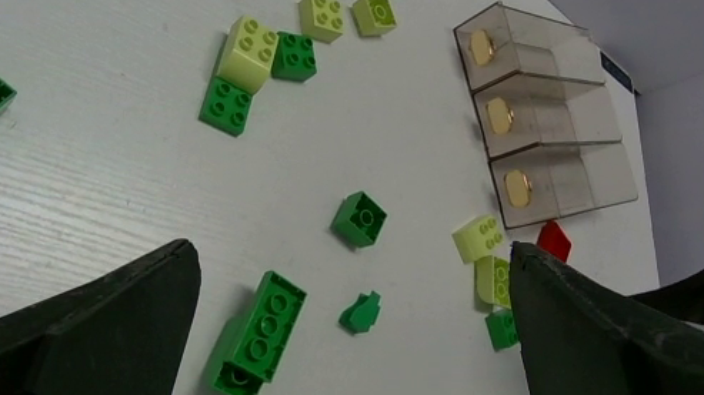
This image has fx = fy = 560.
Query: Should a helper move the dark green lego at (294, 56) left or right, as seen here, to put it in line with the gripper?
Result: Right
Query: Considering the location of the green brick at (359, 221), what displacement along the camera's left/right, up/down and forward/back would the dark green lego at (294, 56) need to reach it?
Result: Right 50mm, down 130mm, forward 3mm
